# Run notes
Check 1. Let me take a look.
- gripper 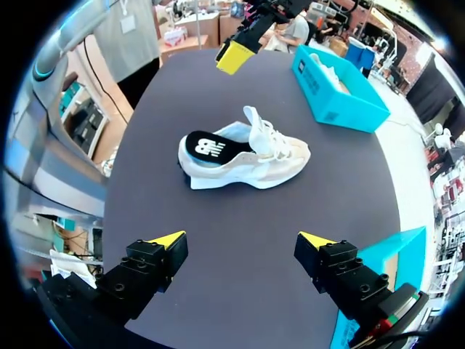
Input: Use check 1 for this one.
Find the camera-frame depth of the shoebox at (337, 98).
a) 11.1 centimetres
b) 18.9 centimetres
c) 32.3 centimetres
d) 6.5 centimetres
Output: c)
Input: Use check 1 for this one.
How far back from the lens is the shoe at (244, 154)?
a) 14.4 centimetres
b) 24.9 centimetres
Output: b)
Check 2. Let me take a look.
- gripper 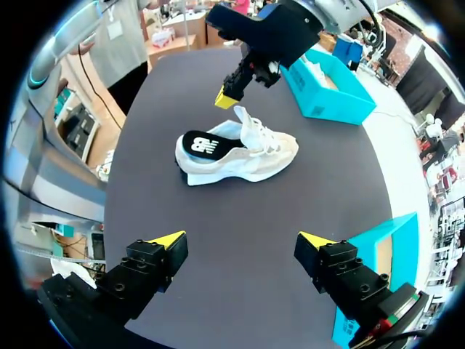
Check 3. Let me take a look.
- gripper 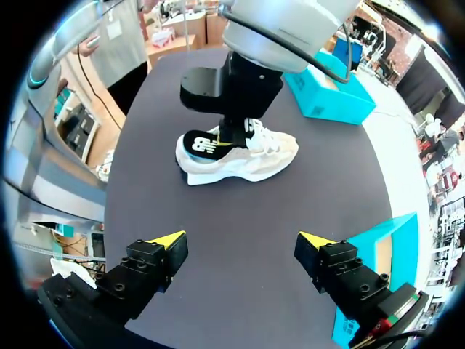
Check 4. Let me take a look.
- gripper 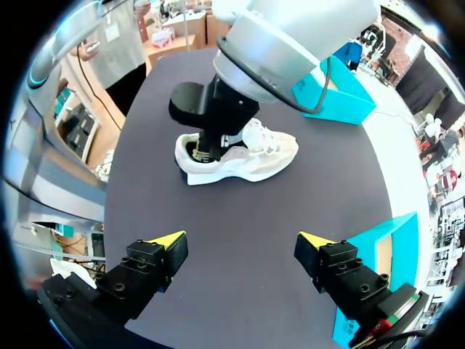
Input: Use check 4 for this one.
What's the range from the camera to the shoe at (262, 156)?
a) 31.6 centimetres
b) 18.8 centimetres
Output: a)
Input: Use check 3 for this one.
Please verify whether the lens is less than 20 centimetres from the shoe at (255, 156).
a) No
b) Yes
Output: a)
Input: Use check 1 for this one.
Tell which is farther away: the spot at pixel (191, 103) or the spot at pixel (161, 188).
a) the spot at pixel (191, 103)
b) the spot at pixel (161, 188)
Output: a)
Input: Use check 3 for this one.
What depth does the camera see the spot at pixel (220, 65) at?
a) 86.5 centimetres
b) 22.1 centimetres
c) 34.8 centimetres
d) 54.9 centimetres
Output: d)
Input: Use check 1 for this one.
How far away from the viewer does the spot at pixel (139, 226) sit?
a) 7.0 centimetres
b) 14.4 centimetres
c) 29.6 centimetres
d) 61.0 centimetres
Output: c)
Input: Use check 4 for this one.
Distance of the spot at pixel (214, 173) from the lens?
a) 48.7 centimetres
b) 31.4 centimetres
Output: b)
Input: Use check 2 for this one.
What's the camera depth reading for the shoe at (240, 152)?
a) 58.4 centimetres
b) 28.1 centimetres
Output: b)
